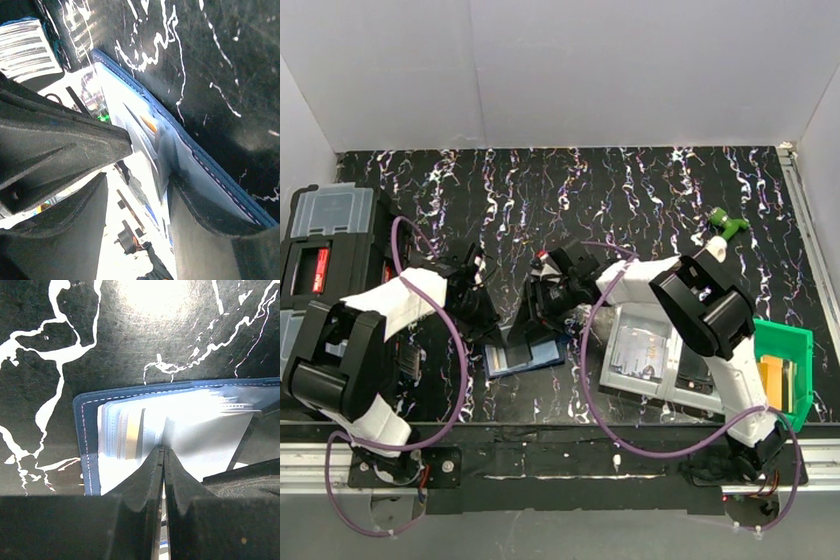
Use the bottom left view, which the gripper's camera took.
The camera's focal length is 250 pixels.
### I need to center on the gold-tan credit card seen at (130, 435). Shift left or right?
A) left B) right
A) left

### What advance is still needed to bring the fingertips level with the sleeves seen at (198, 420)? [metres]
0.010 m.

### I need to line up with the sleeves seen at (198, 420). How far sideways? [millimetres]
Right 20 mm.

